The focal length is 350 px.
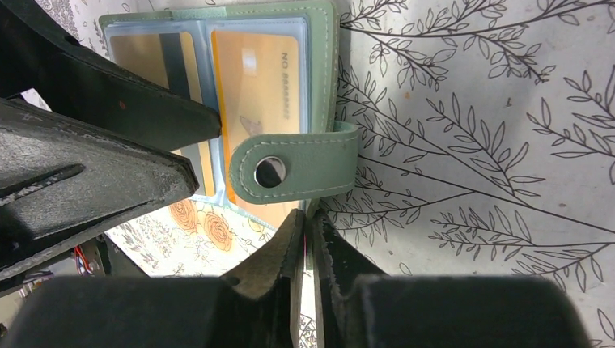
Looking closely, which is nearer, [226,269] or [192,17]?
[192,17]

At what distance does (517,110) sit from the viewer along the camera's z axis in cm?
9.4

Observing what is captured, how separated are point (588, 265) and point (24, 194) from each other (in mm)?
172

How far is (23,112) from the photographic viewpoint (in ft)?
0.359

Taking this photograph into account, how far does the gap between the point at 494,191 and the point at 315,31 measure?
0.078m

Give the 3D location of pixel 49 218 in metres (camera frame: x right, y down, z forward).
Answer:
(-0.093, 0.016, 0.125)

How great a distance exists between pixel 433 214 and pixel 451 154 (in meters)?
0.023

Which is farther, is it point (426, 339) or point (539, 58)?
point (539, 58)

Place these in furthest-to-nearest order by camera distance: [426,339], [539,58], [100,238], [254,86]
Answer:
[100,238]
[254,86]
[539,58]
[426,339]

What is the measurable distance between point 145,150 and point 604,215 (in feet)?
0.449

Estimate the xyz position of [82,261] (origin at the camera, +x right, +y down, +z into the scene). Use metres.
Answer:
(-0.286, 0.112, 0.443)

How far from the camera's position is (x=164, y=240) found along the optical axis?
280 mm

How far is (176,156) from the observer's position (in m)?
0.124

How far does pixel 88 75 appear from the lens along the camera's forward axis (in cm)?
15.6

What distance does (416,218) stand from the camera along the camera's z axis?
4.94 inches

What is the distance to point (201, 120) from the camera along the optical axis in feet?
0.550

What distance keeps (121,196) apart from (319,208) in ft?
0.253

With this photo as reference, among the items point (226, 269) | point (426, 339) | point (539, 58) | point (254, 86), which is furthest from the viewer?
point (226, 269)

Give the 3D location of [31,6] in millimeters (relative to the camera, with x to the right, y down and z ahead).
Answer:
(-125, -76, 158)

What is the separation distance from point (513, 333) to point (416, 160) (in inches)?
3.61

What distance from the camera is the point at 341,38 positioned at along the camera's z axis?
4.79 inches

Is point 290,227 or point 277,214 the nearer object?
point 290,227

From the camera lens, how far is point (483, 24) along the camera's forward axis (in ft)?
0.305
